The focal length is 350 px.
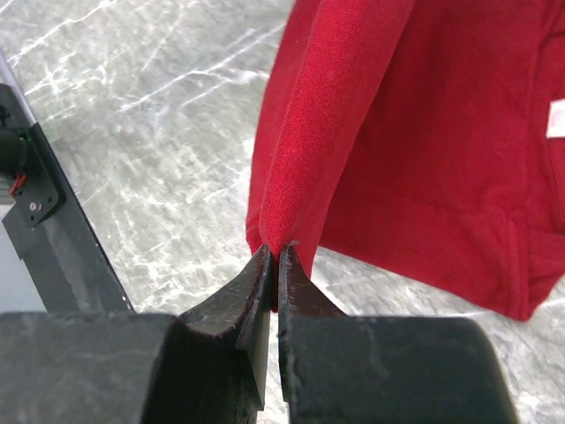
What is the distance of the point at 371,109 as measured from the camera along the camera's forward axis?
0.288 m

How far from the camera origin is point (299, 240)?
148 millimetres

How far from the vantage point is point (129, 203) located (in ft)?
1.306

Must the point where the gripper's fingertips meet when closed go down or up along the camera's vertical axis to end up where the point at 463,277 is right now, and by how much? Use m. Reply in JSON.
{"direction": "down", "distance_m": 0.032}

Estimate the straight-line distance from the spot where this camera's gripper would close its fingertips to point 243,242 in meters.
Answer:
0.200

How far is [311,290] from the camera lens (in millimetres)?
95

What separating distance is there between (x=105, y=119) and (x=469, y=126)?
0.389 meters

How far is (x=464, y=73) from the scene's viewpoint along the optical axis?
0.263 meters

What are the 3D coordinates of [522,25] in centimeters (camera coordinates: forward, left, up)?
(24.5, -16.6, 13.2)

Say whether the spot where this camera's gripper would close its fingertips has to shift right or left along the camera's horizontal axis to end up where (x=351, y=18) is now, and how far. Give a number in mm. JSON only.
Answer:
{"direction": "right", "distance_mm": 33}

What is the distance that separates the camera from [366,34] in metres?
0.161

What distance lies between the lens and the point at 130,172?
0.397 metres

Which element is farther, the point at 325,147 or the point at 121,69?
the point at 121,69

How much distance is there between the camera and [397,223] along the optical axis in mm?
278

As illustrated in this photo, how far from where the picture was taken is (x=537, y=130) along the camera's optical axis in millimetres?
251

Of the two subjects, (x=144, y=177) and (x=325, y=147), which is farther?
(x=144, y=177)

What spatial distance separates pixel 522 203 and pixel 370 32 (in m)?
0.172

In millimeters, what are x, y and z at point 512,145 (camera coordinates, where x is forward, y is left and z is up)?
(252, -164, 48)

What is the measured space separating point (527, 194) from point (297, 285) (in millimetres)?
230

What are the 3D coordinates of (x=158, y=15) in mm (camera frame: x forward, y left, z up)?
(384, 146, 217)

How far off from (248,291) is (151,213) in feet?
1.069

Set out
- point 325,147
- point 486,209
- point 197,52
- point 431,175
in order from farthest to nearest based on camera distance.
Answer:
1. point 197,52
2. point 431,175
3. point 486,209
4. point 325,147

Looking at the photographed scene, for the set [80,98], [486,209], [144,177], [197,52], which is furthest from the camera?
[80,98]

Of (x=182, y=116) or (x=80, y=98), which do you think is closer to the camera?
(x=182, y=116)

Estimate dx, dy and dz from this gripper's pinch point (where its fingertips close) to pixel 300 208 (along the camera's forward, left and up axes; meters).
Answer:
(-0.008, -0.010, 0.019)

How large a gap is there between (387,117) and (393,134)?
0.015 meters

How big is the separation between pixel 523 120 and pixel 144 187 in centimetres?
36.5
